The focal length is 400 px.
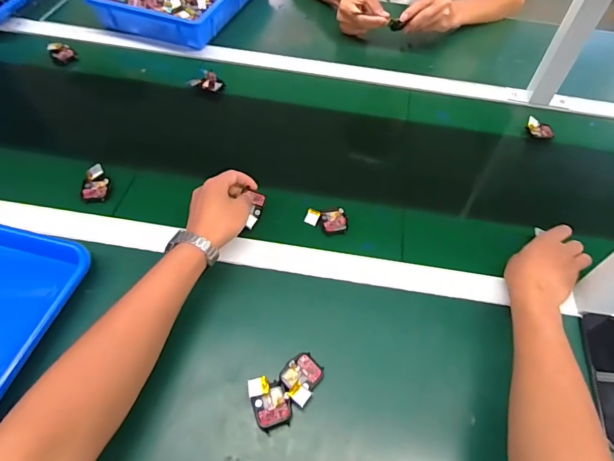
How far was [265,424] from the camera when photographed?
418 millimetres

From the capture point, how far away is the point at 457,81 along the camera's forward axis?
781mm

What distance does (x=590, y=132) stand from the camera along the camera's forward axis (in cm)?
67.8

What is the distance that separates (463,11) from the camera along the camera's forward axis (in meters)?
0.83

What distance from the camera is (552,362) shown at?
37.3cm

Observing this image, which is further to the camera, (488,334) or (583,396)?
(488,334)

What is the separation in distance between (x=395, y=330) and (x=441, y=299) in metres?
0.07

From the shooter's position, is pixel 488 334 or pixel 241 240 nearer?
pixel 488 334

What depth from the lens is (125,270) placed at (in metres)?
0.54

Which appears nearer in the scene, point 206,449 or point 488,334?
point 206,449

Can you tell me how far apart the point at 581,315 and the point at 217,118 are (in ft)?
2.15

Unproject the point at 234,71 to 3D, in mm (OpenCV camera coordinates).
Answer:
(-127, -279, 724)

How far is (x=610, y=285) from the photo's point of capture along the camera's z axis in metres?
0.44

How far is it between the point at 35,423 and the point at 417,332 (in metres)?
0.38

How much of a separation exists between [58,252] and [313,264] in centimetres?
37.2

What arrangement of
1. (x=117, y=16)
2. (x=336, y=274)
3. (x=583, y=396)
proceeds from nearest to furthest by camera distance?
1. (x=583, y=396)
2. (x=336, y=274)
3. (x=117, y=16)

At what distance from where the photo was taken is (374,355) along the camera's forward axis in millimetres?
479

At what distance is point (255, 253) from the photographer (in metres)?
0.54

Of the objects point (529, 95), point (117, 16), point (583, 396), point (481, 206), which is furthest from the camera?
point (481, 206)

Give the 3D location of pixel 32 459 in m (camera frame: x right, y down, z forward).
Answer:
(-0.204, 0.171, 0.318)

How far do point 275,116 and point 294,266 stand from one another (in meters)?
0.37

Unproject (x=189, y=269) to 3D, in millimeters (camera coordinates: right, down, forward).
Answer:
(-127, 43, 450)

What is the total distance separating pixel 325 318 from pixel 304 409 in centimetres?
10.9
